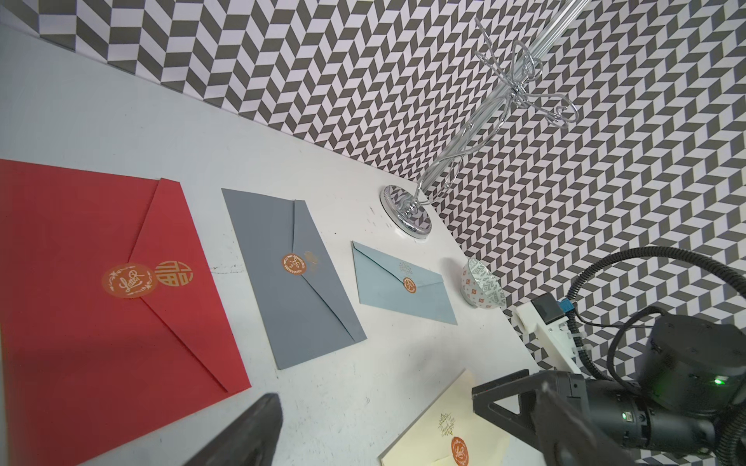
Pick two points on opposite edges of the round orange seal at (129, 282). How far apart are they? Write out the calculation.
Physical size: about 2.9 cm
Edges: (129, 263), (129, 298)
Size in the image = 298 - 263 = 35 px
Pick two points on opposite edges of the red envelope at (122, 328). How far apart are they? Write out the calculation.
Physical size: about 22.3 cm
Edges: (112, 175), (130, 440)
Size in the image = sqrt((130 - 112)^2 + (440 - 175)^2) = 266 px
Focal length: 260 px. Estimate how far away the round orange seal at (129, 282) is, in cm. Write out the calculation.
Depth = focal length * physical size / size in the image = 260 * 2.9 / 35 = 21.5 cm
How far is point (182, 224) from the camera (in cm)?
26.5
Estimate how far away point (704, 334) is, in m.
0.210
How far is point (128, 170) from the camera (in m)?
0.263
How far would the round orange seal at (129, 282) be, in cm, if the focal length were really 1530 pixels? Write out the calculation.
Depth = focal length * physical size / size in the image = 1530 * 2.9 / 35 = 126.8 cm
